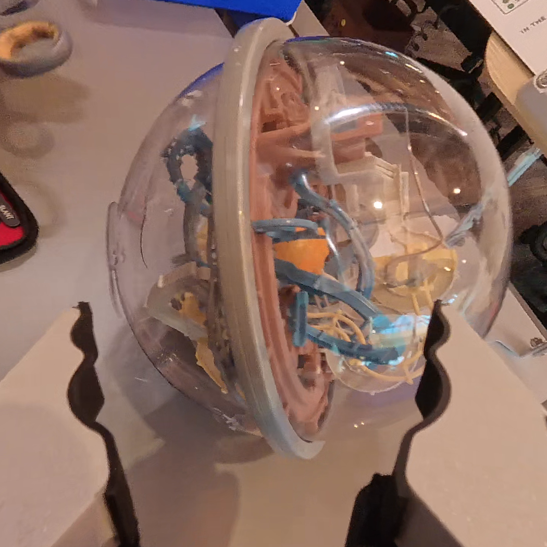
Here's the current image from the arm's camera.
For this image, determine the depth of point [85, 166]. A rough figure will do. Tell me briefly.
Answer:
Point [85, 166] sits 13 in from the camera.
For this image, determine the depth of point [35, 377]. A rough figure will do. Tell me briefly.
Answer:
Point [35, 377] sits 4 in from the camera.
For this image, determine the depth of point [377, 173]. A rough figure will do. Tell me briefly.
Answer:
Point [377, 173] sits 6 in from the camera.
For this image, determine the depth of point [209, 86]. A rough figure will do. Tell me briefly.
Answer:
Point [209, 86] sits 7 in from the camera.
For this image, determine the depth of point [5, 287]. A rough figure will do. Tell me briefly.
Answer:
Point [5, 287] sits 10 in from the camera.
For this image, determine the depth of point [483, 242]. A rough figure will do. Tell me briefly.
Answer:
Point [483, 242] sits 7 in from the camera.
